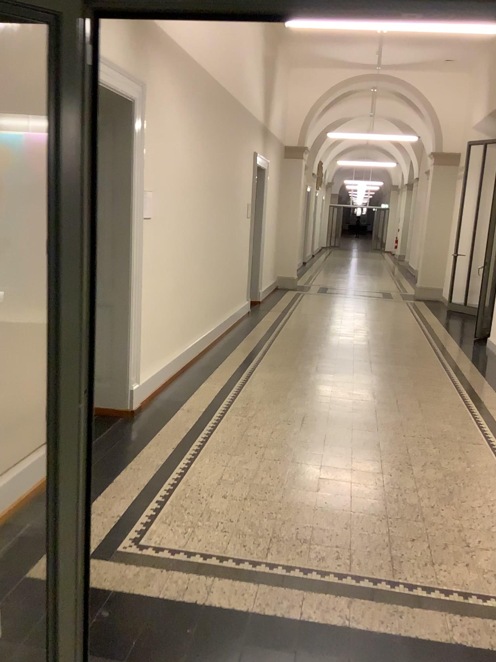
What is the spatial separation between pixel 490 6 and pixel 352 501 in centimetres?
283

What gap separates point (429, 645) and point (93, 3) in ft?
8.11

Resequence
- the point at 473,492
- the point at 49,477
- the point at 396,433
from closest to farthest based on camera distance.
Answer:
the point at 49,477 < the point at 473,492 < the point at 396,433

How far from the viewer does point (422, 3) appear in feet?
4.56

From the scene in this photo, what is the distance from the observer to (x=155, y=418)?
15.7 feet

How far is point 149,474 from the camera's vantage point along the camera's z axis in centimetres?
381

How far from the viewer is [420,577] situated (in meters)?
2.90

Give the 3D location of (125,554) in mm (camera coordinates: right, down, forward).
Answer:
(-570, 1040, 2953)

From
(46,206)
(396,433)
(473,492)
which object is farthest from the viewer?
(396,433)

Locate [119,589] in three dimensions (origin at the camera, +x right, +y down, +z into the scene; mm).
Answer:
(-544, 1098, 2694)

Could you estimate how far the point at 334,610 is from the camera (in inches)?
104

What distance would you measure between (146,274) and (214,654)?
3.02 m

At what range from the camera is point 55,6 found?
1.44 metres

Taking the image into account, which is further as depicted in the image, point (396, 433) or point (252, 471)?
point (396, 433)

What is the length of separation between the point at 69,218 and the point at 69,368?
1.28 feet

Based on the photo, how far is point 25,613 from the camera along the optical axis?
5.59 feet

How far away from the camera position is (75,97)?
1.53 m

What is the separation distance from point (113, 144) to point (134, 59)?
617mm

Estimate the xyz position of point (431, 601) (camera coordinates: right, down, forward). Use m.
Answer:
(0.80, 1.17, 2.73)

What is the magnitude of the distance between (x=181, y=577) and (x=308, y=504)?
101 cm

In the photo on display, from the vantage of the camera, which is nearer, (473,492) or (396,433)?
(473,492)

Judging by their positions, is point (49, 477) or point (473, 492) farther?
point (473, 492)

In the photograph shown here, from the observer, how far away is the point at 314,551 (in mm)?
3076
